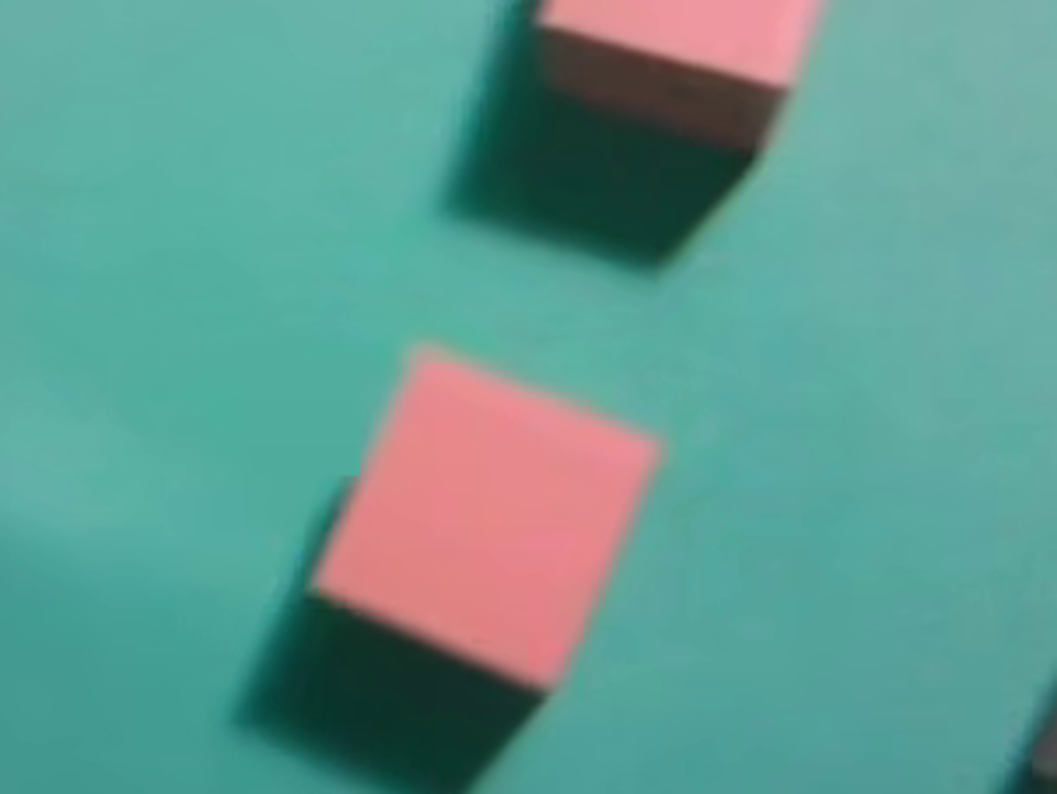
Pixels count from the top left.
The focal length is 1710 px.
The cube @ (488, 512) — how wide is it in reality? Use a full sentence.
The width across the cube @ (488, 512) works out to 3.0 centimeters.
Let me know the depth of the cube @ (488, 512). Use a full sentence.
Relative to the camera, the cube @ (488, 512) sits at a depth of 19.6 centimeters.
